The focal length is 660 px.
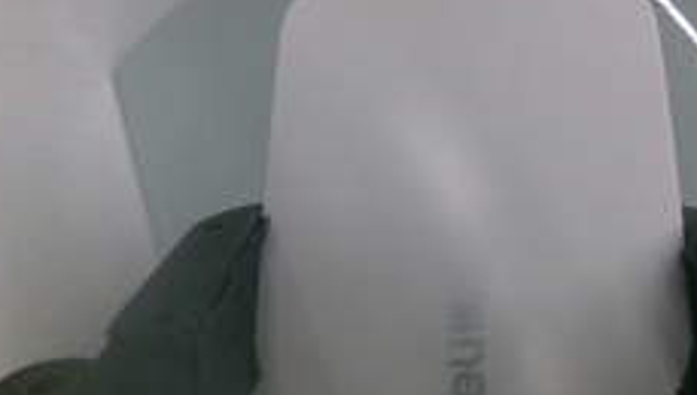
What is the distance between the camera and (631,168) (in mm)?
84

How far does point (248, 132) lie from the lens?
17.3cm

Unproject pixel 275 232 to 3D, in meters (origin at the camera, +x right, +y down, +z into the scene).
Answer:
(-0.009, 0.005, 0.088)

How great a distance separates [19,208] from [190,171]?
42 millimetres

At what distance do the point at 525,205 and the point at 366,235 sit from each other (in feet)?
0.067

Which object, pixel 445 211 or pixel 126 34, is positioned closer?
pixel 445 211

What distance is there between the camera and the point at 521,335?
0.251 feet

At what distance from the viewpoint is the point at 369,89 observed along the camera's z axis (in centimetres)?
9.4

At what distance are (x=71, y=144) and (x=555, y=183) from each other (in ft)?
0.485

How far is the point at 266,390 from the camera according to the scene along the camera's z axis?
0.080 metres

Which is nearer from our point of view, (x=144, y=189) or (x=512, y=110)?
(x=512, y=110)

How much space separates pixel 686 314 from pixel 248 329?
0.053 meters

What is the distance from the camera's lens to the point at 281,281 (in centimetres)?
8.5

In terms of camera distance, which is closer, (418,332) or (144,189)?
(418,332)

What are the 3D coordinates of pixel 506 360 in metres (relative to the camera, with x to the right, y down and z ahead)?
(0.019, 0.019, 0.076)

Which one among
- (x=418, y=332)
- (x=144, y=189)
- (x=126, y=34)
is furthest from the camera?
(x=126, y=34)

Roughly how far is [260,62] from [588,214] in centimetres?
11.4

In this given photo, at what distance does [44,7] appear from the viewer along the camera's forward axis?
21.5cm

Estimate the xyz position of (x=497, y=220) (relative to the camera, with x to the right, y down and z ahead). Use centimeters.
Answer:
(1.9, 0.3, 8.3)

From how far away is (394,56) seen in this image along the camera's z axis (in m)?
0.096

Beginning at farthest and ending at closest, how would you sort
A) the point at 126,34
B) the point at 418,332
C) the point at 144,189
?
the point at 126,34 > the point at 144,189 > the point at 418,332

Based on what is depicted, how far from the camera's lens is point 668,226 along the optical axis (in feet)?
0.264

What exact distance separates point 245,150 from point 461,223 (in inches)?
3.88
